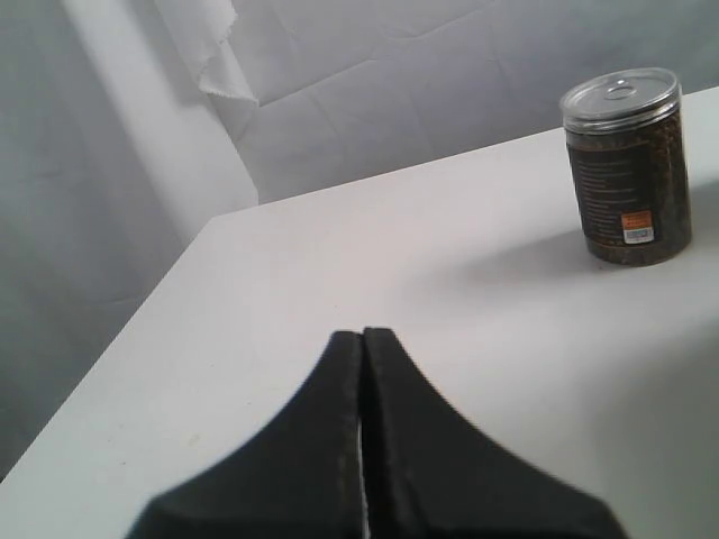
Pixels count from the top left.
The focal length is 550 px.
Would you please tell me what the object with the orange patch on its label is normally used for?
It is normally used for storing things, such as food.
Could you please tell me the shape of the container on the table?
The container is cylindrical.
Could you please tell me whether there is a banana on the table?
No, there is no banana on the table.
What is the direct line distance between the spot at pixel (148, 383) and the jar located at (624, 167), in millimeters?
roughly 411 mm
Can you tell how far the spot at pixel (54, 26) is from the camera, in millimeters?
roughly 688 mm
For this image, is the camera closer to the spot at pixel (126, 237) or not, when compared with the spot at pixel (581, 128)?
no
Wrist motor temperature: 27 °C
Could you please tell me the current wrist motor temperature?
27 °C
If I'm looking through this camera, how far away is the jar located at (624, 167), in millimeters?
roughly 351 mm
